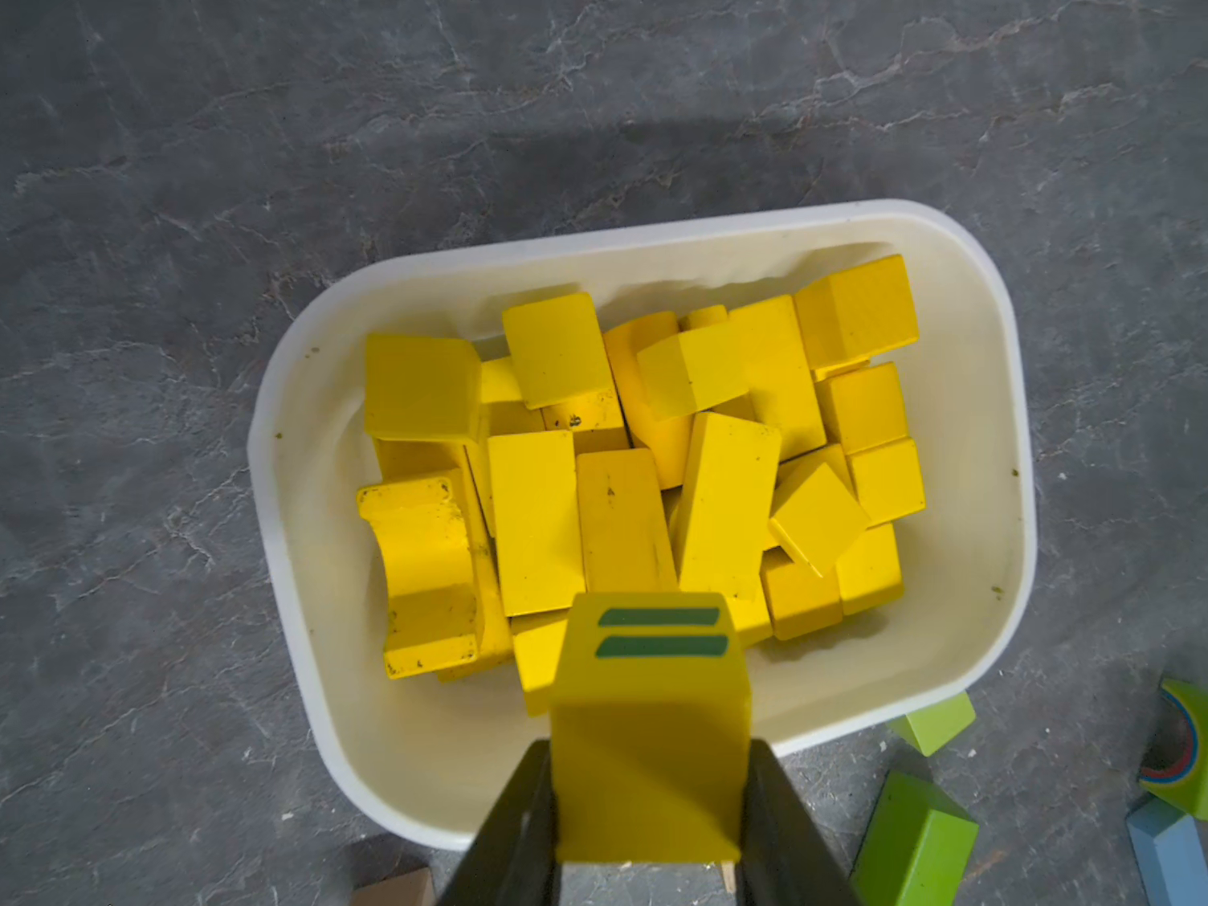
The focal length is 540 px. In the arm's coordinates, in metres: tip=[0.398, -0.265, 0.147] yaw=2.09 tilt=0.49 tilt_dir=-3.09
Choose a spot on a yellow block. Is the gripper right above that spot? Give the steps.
Yellow block: at (650, 694)
Going straight down, the gripper lands at: (643, 772)
Error right in the picture ≈ -0.003 m
Error up in the picture ≈ 0.020 m
Picture right, in the arm's axes = (cos(yaw), sin(yaw)) = (cos(2.09), sin(2.09)) = (-0.496, 0.868)
Picture up, in the arm's axes = (-sin(yaw), cos(yaw)) = (-0.868, -0.496)
Move = error right × picture right + error up × picture up = -0.003 × (-0.496, 0.868) + 0.020 × (-0.868, -0.496) = (-0.016, -0.013) m
Goal = tip + move = (0.398, -0.265) + (-0.016, -0.013) = (0.382, -0.278) m
Distance to move = √((-0.016)² + (-0.013)²) = 0.021 m
Lined up (within 0.02 m)? 0.021 ≥ 0.02, so no
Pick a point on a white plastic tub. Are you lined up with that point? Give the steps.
White plastic tub: at (420, 744)
Going straight down, the gripper lands at: (643, 772)
Error right in the picture ≈ -0.053 m
Error up in the picture ≈ -0.038 m, ignoring height (the point only appears above the landing spot because of the viewpoint)
Picture right, in the arm's axes = (cos(yaw), sin(yaw)) = (cos(2.09), sin(2.09)) = (-0.496, 0.868)
Picture up, in the arm's axes = (-sin(yaw), cos(yaw)) = (-0.868, -0.496)
Move = error right × picture right + error up × picture up = -0.053 × (-0.496, 0.868) + (-0.038) × (-0.868, -0.496) = (0.059, -0.027) m
Goal = tip + move = (0.398, -0.265) + (0.059, -0.027) = (0.457, -0.292) m
Distance to move = √(0.059² + (-0.027)²) = 0.065 m
Lined up (within 0.02 m)? 0.065 ≥ 0.02, so no
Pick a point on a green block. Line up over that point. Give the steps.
Green block: at (918, 845)
Going straight down, the gripper lands at: (643, 772)
Error right in the picture ≈ 0.150 m
Error up in the picture ≈ -0.110 m
Picture right, in the arm's axes = (cos(yaw), sin(yaw)) = (cos(2.09), sin(2.09)) = (-0.496, 0.868)
Picture up, in the arm's axes = (-sin(yaw), cos(yaw)) = (-0.868, -0.496)
Move = error right × picture right + error up × picture up = 0.150 × (-0.496, 0.868) + (-0.110) × (-0.868, -0.496) = (0.021, 0.185) m
Goal = tip + move = (0.398, -0.265) + (0.021, 0.185) = (0.419, -0.080) m
Distance to move = √(0.021² + 0.185²) = 0.186 m
Lined up to begin with (within 0.02 m)? 0.186 ≥ 0.02, so no
